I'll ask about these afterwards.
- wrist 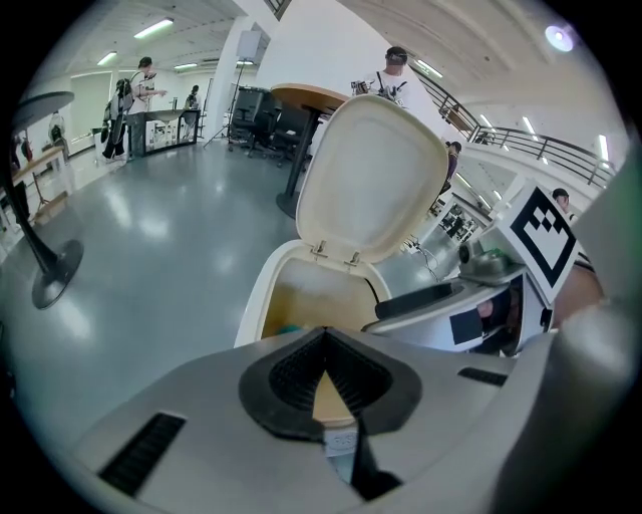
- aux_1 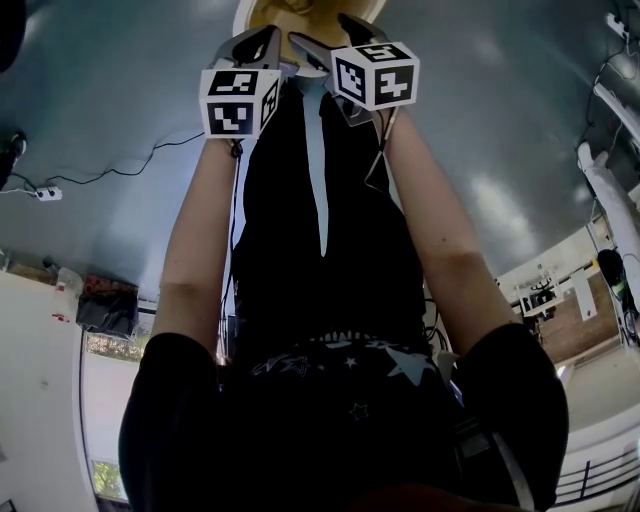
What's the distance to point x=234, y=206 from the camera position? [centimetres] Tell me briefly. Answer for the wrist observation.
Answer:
Somewhere near 92.7 centimetres.
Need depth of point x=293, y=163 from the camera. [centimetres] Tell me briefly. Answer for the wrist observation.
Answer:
Point x=293, y=163 sits about 111.2 centimetres away.
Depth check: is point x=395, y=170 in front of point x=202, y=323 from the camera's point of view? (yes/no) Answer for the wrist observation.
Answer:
Yes
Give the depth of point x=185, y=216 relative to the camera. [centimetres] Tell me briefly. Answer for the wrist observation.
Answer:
Close to 71.0 centimetres.
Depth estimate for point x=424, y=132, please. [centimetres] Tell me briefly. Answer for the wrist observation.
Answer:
It's about 13.7 centimetres away.
